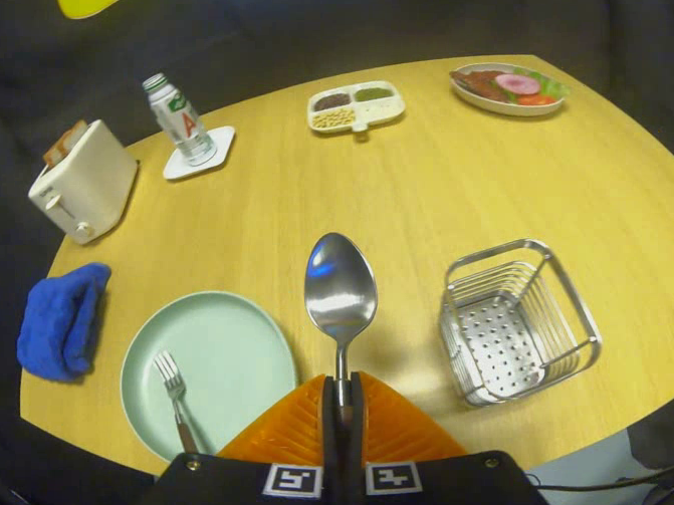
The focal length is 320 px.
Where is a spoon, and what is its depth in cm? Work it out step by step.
Location: (324, 275)
Opposite edges: (319, 329), (375, 311)
Size in the image = √((375 - 319)² + (329 - 311)²) = 59 px
True size ≈ 2.9 cm
Depth = focal length · true size / size in the image = 320 · 2.9 / 59 = 15.7 cm
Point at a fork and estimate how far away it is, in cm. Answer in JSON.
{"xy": [169, 370], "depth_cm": 28.0}
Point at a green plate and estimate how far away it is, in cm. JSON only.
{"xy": [218, 333], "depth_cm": 30.0}
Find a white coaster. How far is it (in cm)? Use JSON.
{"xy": [178, 170], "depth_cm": 52.8}
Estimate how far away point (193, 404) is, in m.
0.255
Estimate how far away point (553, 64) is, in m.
0.588
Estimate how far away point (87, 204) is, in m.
0.400
